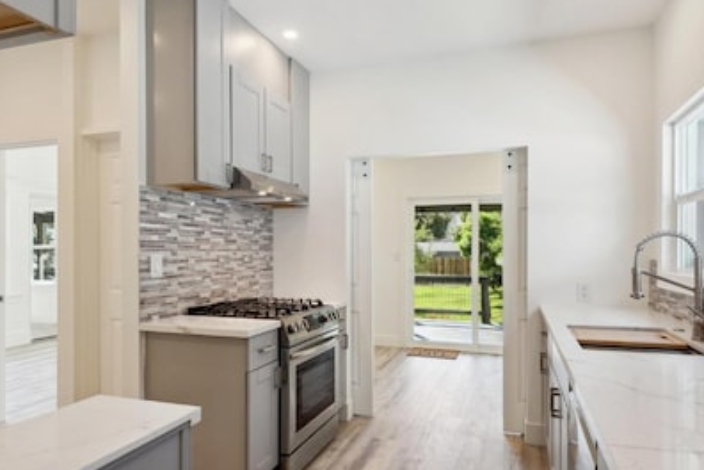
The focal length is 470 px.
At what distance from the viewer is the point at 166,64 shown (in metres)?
2.74

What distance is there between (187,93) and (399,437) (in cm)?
266

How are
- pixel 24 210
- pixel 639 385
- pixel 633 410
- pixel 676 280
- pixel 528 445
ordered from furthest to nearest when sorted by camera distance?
pixel 24 210 > pixel 528 445 > pixel 676 280 > pixel 639 385 > pixel 633 410

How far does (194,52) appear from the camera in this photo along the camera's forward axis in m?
2.68

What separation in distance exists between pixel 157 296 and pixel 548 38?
10.2 feet

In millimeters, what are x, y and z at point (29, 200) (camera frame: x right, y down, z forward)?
(-4182, -434, 6253)

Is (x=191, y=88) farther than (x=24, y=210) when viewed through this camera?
No

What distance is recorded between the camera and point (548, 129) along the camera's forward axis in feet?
11.1

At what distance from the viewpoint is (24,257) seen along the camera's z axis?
21.0 feet

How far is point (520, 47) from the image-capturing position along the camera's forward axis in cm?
347

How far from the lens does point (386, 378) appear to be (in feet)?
16.2

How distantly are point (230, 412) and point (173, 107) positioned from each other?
1702mm

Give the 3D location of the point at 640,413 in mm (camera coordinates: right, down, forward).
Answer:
(719, 446, 1141)

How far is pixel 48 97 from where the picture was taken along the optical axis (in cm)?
356

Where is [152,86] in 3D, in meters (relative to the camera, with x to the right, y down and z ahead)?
(-1.14, -0.84, 2.77)

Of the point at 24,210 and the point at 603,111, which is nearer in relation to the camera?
the point at 603,111

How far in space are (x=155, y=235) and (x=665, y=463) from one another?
103 inches

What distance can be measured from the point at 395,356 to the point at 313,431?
300 cm

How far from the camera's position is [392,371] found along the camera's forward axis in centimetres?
521

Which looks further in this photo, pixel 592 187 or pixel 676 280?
pixel 592 187

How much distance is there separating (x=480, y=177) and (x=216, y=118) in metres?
4.22

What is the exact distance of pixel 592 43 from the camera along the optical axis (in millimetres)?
3305

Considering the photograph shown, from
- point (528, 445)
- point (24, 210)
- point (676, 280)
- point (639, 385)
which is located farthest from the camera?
point (24, 210)
